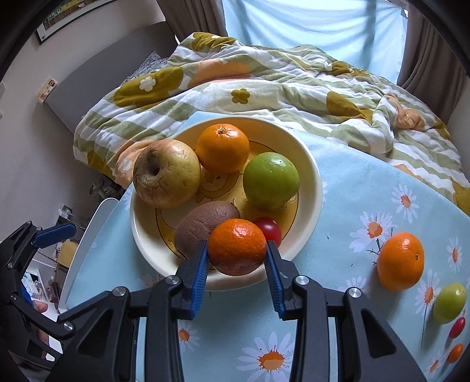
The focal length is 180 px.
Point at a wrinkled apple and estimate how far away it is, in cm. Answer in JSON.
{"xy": [166, 173], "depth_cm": 15.0}
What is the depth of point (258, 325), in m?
0.14
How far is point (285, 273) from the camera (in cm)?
8.4
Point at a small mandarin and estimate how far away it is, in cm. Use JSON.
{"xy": [236, 245], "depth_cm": 10.1}
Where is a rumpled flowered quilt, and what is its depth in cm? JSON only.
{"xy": [264, 82], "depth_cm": 53.1}
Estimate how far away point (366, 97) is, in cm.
50.9
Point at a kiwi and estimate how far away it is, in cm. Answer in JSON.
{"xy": [203, 226], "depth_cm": 14.2}
